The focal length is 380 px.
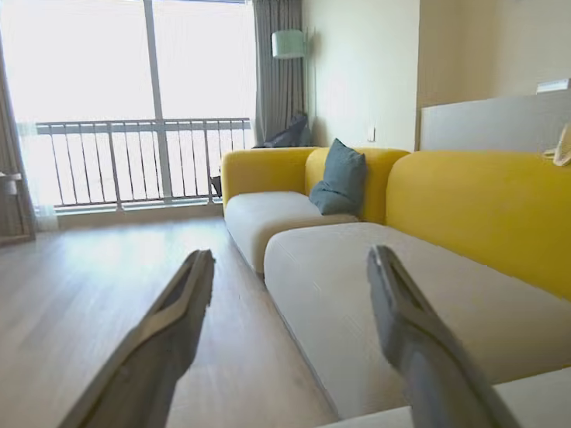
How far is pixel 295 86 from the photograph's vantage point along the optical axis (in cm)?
333.9

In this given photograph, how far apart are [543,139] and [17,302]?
7.449 ft

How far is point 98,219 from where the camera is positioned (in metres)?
3.257

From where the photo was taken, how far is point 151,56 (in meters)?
3.242

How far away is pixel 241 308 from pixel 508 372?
1.145 m

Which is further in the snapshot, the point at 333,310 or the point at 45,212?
the point at 45,212

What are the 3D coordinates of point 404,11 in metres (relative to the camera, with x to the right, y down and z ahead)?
(0.608, -1.033, 1.897)

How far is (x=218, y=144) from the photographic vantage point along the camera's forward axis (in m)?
3.499

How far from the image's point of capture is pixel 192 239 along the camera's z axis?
2710mm

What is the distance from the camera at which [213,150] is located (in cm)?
350.3

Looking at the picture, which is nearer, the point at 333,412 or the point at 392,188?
the point at 333,412

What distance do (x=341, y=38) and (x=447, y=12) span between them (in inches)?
35.09

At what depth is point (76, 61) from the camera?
10.270ft

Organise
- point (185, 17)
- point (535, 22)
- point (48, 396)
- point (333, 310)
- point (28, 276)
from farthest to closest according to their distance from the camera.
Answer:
point (185, 17) > point (28, 276) > point (535, 22) > point (48, 396) > point (333, 310)

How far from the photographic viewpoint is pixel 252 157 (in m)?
2.601

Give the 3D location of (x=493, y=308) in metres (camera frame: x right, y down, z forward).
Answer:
(0.433, 0.198, 0.805)

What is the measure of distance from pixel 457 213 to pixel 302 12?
105.90 inches

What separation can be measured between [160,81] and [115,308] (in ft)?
7.424

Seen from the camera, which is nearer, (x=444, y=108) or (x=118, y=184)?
(x=444, y=108)

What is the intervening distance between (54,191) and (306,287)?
116.03 inches

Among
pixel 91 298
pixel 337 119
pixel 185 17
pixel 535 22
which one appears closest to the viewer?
pixel 535 22

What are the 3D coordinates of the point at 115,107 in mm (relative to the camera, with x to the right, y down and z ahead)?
(-1460, -916, 3261)

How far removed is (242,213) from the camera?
203.8 centimetres
